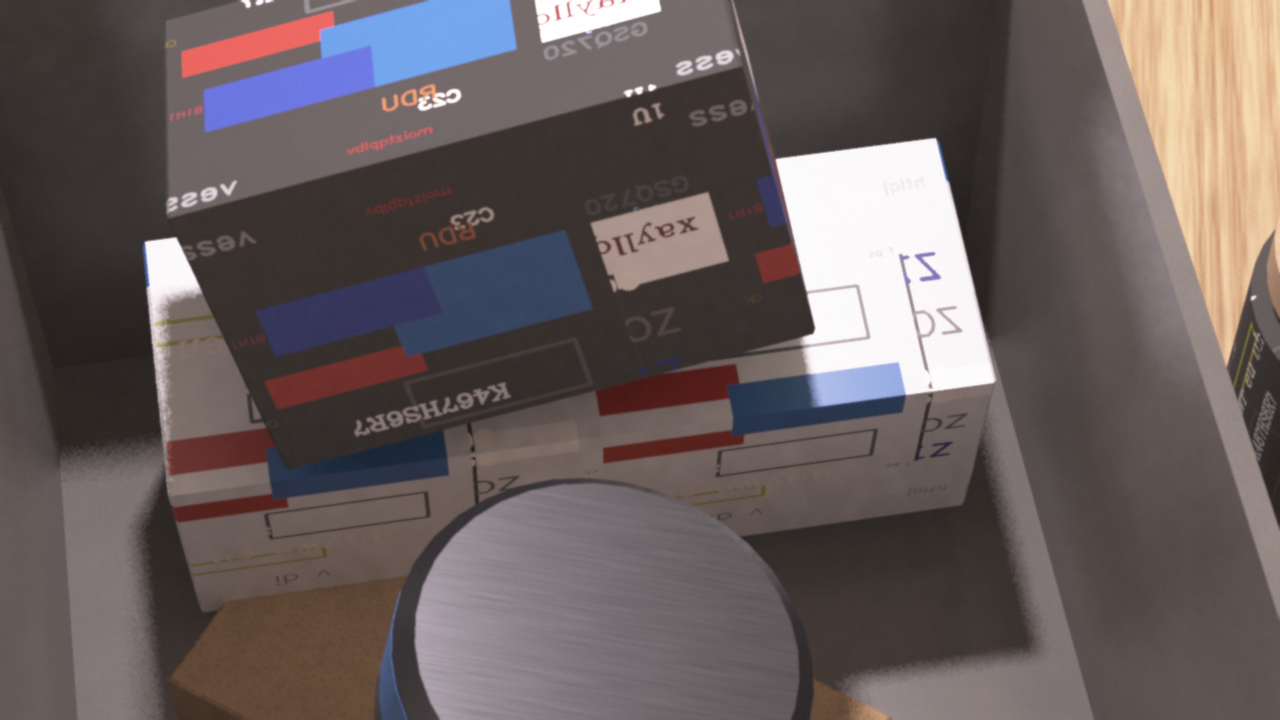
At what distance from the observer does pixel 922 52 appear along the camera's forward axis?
0.778 meters

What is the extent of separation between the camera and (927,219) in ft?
2.440

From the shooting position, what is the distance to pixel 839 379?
2.374 ft

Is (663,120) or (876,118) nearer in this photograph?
(663,120)

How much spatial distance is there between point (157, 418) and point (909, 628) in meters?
0.206

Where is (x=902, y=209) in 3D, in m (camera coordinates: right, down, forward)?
(0.063, -0.036, 0.745)

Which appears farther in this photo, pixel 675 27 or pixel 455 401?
pixel 455 401

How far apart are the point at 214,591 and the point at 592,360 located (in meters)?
0.137

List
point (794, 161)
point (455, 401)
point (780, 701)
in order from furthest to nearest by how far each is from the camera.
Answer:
1. point (794, 161)
2. point (455, 401)
3. point (780, 701)

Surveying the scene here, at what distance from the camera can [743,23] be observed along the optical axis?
29.82 inches

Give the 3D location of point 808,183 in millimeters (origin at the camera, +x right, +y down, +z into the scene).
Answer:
(41, -43, 748)

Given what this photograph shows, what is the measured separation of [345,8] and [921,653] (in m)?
0.230

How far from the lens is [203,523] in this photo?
2.372 feet

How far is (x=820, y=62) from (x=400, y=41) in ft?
0.503

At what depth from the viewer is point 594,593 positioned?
0.616 meters

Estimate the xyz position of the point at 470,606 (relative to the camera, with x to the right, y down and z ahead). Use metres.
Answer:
(-0.033, 0.048, 0.609)

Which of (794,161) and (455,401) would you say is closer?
(455,401)

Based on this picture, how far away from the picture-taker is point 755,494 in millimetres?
759

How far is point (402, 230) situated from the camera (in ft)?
2.109

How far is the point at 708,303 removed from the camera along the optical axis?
0.668 metres

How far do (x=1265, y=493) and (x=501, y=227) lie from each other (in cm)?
16.5

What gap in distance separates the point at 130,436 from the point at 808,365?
0.197 m

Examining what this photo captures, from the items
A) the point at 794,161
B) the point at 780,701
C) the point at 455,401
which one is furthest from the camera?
the point at 794,161
